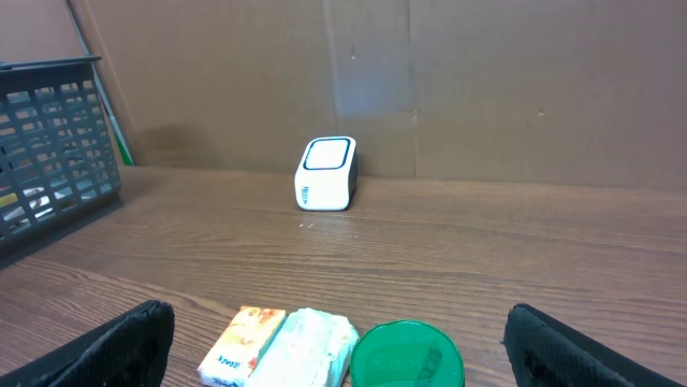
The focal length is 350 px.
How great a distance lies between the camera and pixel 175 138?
0.883 metres

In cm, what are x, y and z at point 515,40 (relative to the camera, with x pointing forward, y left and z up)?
(49.2, -25.0, 21.6)

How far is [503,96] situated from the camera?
52.8 centimetres

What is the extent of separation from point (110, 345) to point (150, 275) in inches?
17.68

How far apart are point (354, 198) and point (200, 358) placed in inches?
13.69

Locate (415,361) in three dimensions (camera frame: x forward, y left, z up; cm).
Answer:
(20.1, -4.4, -9.8)

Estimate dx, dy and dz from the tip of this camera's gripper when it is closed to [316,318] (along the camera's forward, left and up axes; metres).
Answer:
(0.218, 0.021, -0.079)

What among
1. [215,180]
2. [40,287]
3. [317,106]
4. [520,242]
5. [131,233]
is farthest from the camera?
[215,180]

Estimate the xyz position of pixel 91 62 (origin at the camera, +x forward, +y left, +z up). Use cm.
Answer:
(59.9, 43.1, 22.4)

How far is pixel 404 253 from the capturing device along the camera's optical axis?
17.26 inches

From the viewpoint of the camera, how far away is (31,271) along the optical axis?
1.675ft

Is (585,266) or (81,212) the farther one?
(81,212)

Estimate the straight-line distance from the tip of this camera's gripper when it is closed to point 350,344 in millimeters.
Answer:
219

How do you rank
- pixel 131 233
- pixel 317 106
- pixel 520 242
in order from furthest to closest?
pixel 317 106, pixel 131 233, pixel 520 242

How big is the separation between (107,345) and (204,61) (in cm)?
77.5

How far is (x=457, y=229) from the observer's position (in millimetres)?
472

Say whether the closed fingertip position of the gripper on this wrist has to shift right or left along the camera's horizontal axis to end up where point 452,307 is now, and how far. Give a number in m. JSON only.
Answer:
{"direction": "right", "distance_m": 0.112}

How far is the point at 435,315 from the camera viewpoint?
0.338 m

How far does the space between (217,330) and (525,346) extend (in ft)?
1.112

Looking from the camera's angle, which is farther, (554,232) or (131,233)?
(131,233)

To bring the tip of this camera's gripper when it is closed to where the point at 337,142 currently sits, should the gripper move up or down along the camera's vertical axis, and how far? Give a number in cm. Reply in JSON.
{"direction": "up", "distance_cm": 12.1}

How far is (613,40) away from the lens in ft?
1.479

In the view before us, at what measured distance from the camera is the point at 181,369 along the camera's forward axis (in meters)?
0.318

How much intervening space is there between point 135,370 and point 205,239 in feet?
1.580

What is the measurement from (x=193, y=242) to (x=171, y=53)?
1.579 feet

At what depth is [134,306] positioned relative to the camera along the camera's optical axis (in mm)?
408
